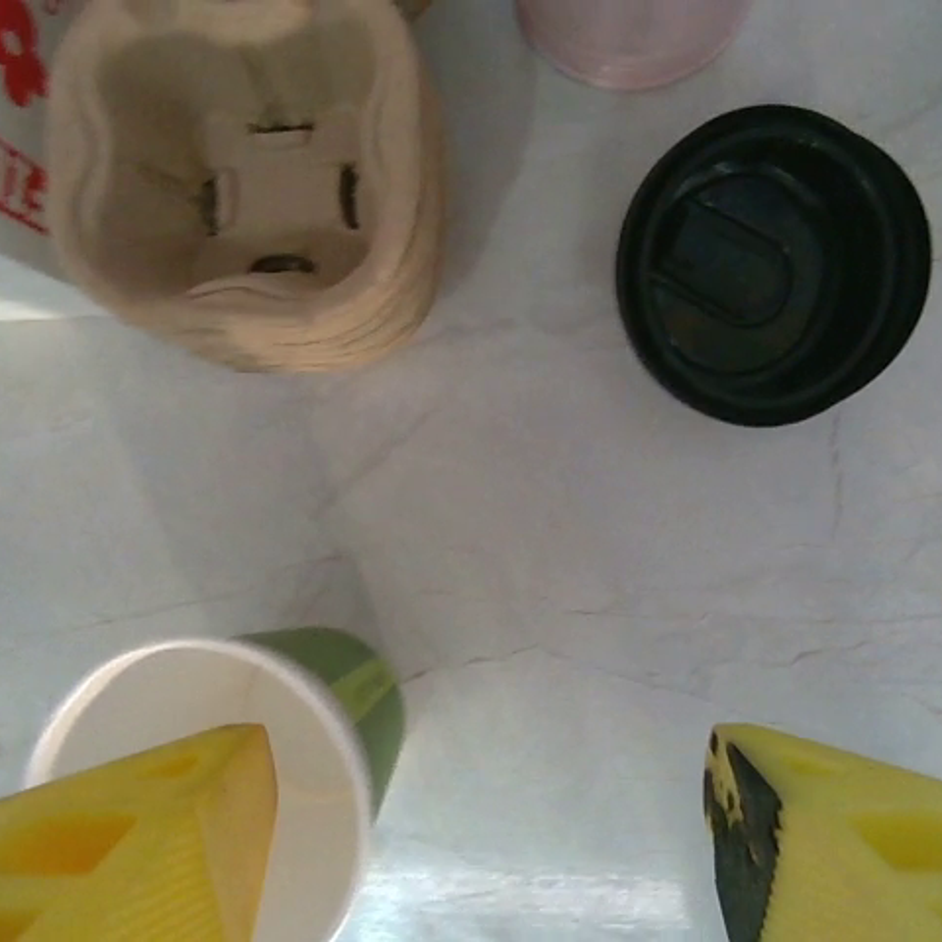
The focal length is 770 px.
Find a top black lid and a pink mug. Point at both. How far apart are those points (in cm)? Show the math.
Top black lid: pixel (774, 260), depth ≈ 24.7 cm
Pink mug: pixel (613, 44), depth ≈ 26.5 cm
Offset across the image ≈ 9.3 cm
Depth offset = 26.5 − 24.7 = 1.8 cm
Distance = √(offset across the image² + depth offset²) = √(9.3² + 1.8²) = 9.5 cm
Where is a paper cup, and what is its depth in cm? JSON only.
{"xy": [324, 697], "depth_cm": 18.6}
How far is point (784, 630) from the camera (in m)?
0.27
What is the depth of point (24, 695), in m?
0.31
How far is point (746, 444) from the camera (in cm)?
27.9
